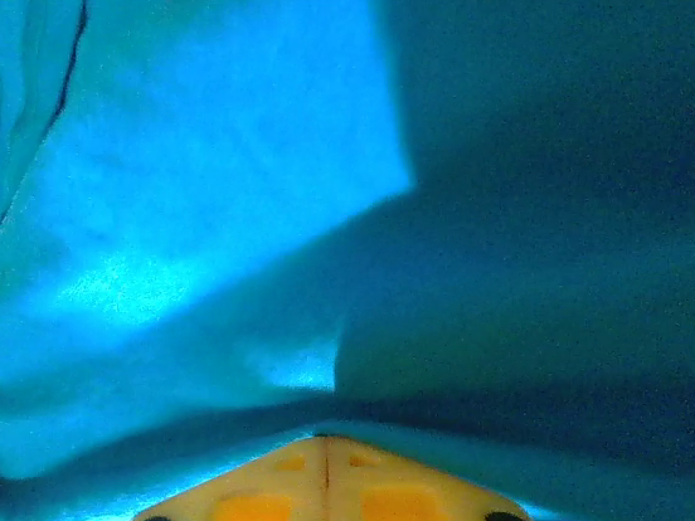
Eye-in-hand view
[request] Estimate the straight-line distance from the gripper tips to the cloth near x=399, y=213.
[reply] about 1.9 inches
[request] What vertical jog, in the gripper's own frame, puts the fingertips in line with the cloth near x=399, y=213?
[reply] up by 1.7 inches
